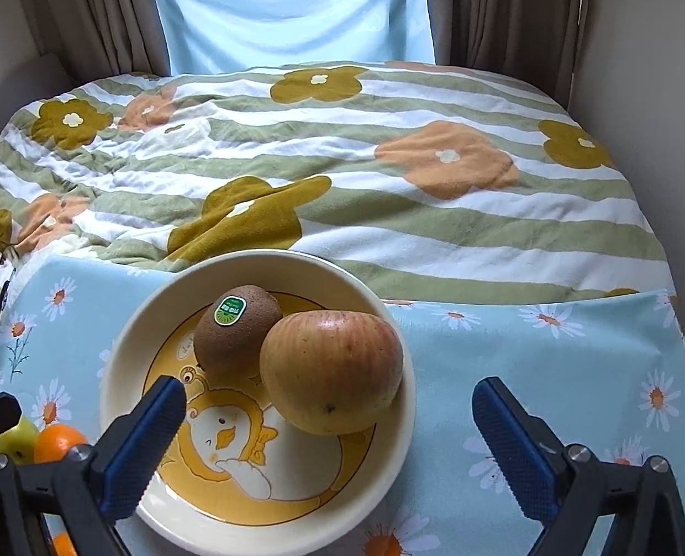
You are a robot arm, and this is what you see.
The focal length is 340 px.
> Find the depth of the kiwi at column 237, row 330.
a: 36 cm b: 19 cm
b
> Say the depth of the red-yellow apple at column 332, row 371.
a: 7 cm b: 10 cm c: 5 cm d: 14 cm
d
> Distance of the cream bowl at column 382, row 493 from camera < 9 cm?
a: Yes b: No
b
> How far does the spot at pixel column 102, row 213 lie from the point of view of this shot?
a: 207 cm b: 36 cm c: 64 cm d: 115 cm
c
> Which of the spot at pixel column 214, row 19 and the spot at pixel column 313, row 529 is the camera farther from?
a: the spot at pixel column 214, row 19 b: the spot at pixel column 313, row 529
a
> What is the depth value of the spot at pixel column 465, row 128?
a: 12 cm b: 68 cm c: 38 cm d: 22 cm
b
